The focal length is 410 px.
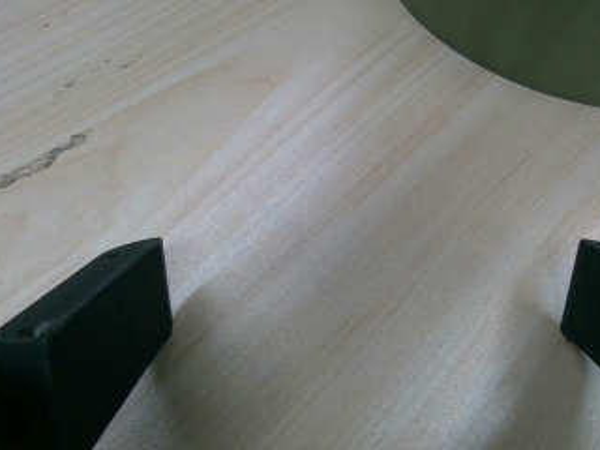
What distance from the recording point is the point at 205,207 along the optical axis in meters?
0.114

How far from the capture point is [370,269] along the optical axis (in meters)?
0.103

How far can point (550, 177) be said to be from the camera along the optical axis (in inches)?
4.41

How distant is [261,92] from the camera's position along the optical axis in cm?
13.2

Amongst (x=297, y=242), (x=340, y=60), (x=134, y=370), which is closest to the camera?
(x=134, y=370)

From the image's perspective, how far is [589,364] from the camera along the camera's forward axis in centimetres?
8.9

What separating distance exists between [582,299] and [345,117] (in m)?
0.080

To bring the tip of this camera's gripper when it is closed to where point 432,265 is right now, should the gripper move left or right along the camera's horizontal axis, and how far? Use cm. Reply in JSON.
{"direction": "right", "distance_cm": 2.1}

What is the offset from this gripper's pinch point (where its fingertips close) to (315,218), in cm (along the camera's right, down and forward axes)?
(-0.8, 0.3, 0.4)

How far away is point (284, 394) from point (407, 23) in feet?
0.426

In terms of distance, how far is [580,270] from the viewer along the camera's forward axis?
7.8 cm

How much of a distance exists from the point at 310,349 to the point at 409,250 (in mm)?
36

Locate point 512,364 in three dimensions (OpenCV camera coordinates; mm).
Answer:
(49, 32, 91)

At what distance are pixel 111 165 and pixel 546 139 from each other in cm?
13.0

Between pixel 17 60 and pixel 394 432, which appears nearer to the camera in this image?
pixel 394 432

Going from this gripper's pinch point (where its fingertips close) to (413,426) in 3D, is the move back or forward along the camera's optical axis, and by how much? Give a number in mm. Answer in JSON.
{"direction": "back", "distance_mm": 20}

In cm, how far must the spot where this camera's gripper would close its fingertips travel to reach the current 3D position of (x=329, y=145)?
2.4

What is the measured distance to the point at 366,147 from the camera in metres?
0.120

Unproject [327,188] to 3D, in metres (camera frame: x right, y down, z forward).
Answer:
(0.008, -0.010, 0.115)

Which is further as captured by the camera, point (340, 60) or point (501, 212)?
point (340, 60)

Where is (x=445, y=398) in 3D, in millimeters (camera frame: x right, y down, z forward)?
(33, 39, 89)

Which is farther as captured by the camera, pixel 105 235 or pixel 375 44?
pixel 375 44

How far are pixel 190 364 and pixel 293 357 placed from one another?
0.024 m

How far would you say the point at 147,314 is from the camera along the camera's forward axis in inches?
3.07

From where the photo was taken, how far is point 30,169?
12.4cm

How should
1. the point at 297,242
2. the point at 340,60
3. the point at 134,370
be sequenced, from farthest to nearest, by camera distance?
the point at 340,60, the point at 297,242, the point at 134,370

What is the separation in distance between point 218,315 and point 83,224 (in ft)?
0.153
